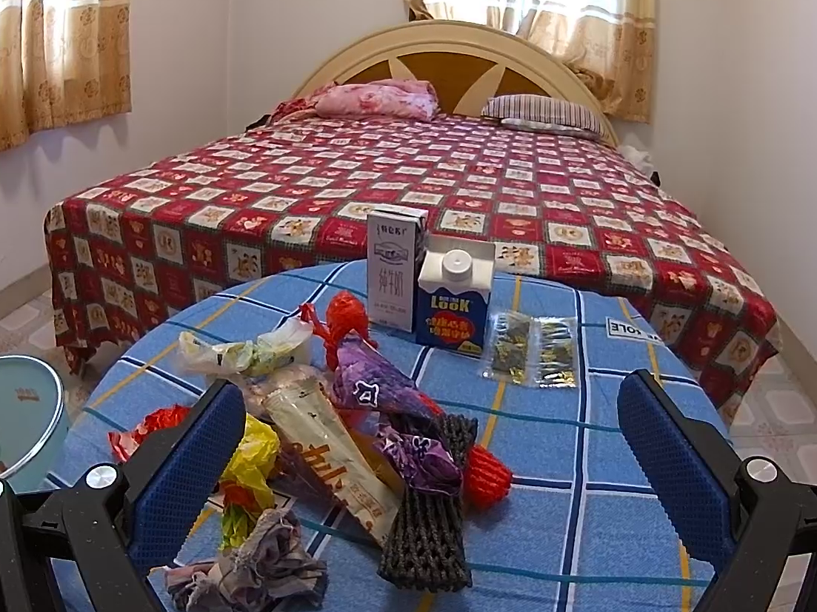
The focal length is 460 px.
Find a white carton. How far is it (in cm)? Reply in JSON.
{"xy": [392, 264], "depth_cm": 47.7}
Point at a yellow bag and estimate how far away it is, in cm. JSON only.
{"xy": [252, 453], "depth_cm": 22.2}
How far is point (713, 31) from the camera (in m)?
2.120
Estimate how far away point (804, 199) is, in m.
1.397
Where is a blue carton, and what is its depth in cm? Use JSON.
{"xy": [455, 300], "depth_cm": 45.7}
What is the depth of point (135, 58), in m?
1.916
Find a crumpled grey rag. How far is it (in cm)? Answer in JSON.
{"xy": [244, 567], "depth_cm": 17.4}
